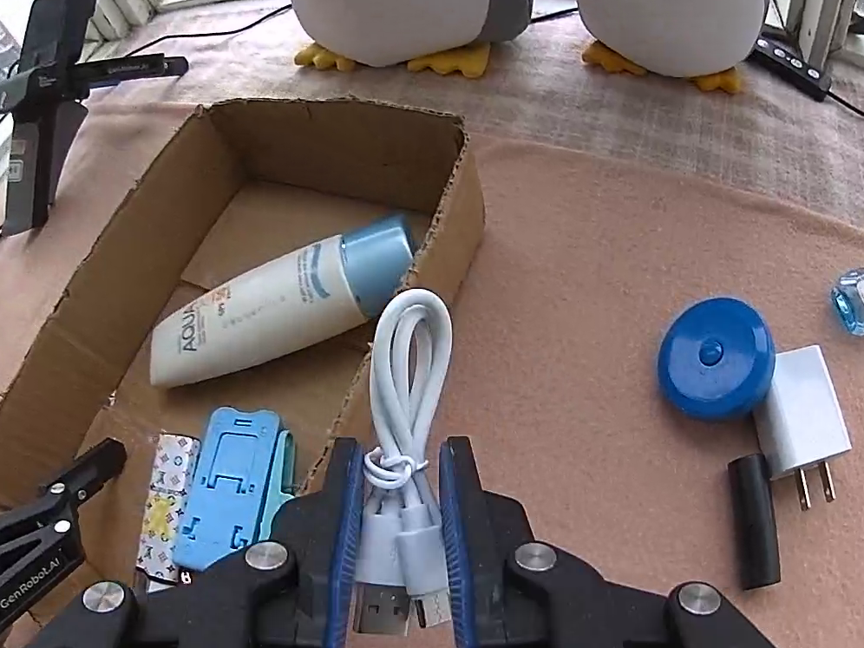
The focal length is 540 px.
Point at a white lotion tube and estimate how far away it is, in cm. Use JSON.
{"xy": [322, 290], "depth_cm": 22.1}
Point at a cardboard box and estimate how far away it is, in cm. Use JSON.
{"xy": [255, 180], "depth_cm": 31.3}
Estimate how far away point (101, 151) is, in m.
0.40
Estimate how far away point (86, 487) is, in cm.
20.6
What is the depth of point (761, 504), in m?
0.15
